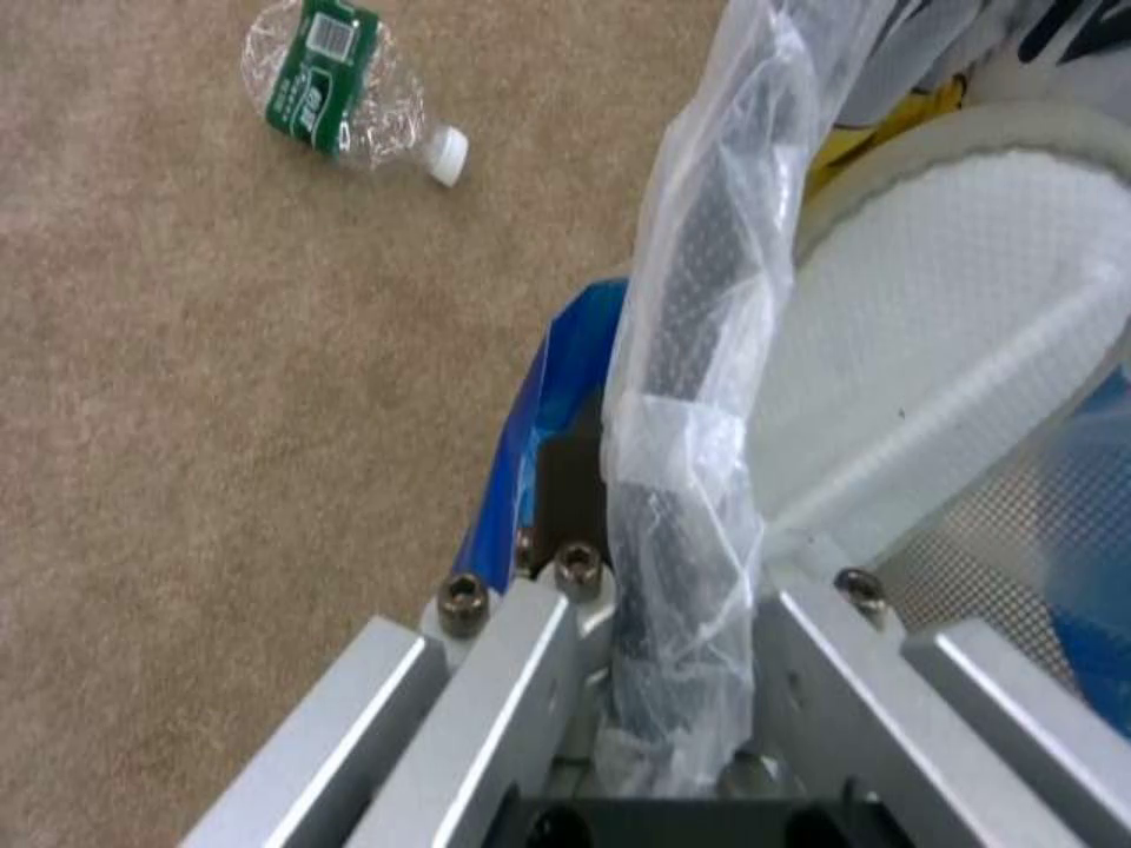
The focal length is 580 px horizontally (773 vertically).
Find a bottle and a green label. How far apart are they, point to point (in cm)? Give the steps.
Bottle: pixel (328, 78), depth ≈ 39.6 cm
Green label: pixel (336, 37), depth ≈ 39.8 cm
Offset across the image ≈ 2.3 cm
Depth offset = 39.8 - 39.6 = 0.2 cm
Total distance = √(offset across the image² + depth offset²) = √(2.3² + 0.2²) = 2.3 cm
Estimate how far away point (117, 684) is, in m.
0.319
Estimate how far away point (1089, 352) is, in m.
0.147
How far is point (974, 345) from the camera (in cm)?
15.1
